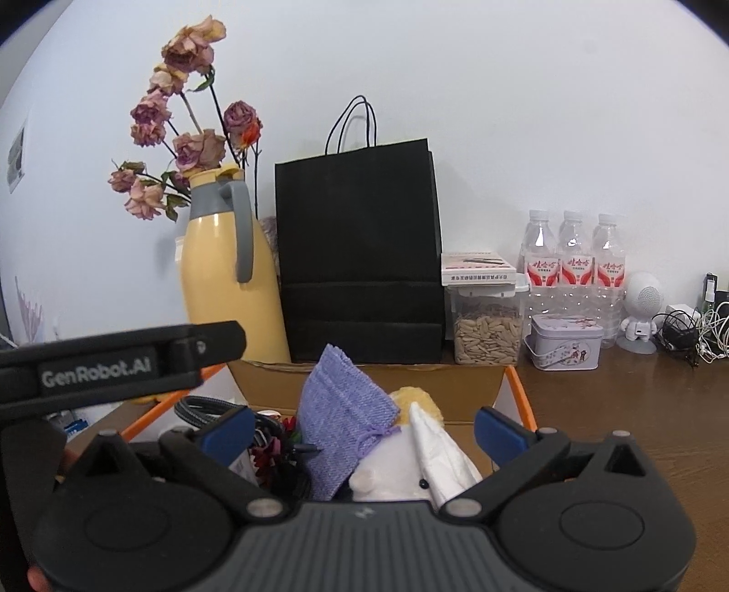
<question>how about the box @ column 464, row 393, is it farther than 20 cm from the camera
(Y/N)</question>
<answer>Y</answer>
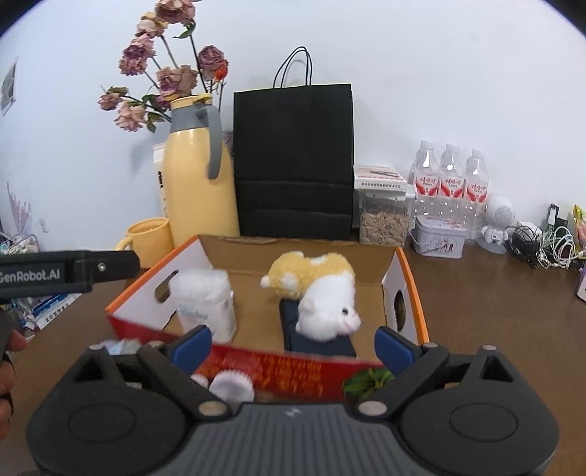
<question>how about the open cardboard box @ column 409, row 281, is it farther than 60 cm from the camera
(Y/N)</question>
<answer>N</answer>
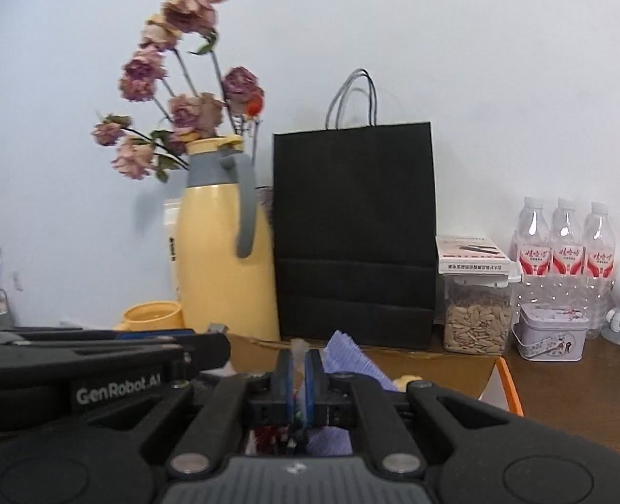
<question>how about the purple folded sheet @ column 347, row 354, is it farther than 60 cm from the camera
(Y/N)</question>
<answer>N</answer>
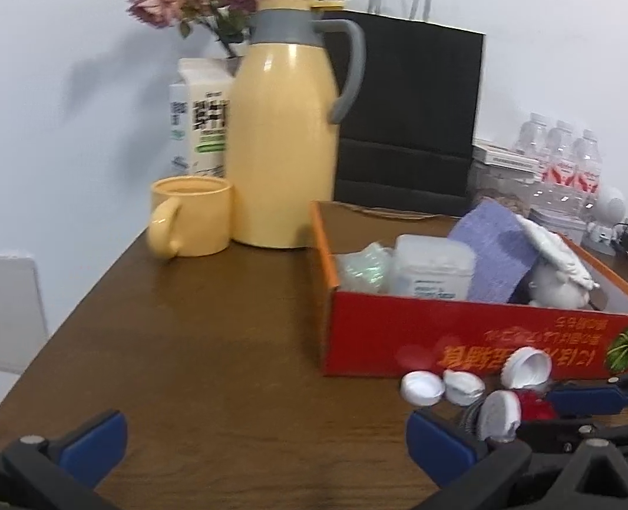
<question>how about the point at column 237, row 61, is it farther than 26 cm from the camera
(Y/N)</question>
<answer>Y</answer>
